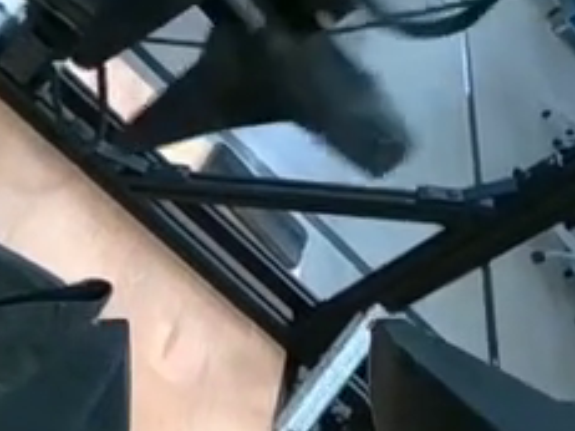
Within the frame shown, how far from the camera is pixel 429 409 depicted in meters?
0.090

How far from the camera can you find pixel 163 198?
713 mm

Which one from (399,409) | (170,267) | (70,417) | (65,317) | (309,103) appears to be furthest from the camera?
(170,267)

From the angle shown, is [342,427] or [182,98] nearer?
[182,98]

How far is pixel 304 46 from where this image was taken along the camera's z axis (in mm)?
258

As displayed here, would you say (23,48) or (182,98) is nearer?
(182,98)

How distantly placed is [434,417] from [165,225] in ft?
2.130

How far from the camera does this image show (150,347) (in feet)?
2.127

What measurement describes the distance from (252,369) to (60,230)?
22.2 cm

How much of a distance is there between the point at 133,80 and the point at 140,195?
15.8 cm

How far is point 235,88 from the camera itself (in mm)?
291

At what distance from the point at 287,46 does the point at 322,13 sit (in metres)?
0.026

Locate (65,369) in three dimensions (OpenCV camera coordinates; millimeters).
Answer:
(-24, 17, 86)

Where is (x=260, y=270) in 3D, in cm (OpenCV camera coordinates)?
(-2.9, 5.4, 80.2)

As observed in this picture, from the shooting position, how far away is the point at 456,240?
70.5 cm

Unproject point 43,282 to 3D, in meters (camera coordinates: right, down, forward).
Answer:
(-0.159, 0.044, 0.512)

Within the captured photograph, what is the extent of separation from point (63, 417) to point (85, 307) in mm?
462

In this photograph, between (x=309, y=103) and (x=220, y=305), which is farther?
(x=220, y=305)

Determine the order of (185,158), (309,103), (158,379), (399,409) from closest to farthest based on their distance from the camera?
(399,409), (309,103), (158,379), (185,158)

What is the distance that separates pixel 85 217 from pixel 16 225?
7.7 centimetres

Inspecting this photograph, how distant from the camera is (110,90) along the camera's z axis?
0.765 m

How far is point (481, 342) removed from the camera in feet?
11.266

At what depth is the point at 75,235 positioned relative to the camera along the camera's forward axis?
64.6 centimetres
